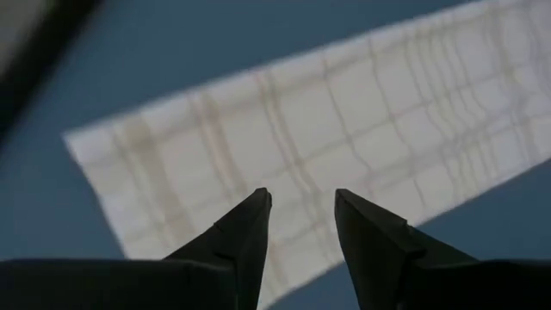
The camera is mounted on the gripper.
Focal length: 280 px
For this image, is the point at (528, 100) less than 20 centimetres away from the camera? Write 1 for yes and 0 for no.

0

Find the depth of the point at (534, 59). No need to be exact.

38 centimetres.

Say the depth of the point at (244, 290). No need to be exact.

7 centimetres.

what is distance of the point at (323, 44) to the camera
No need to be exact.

31 centimetres.

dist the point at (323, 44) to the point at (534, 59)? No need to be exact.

32 centimetres.

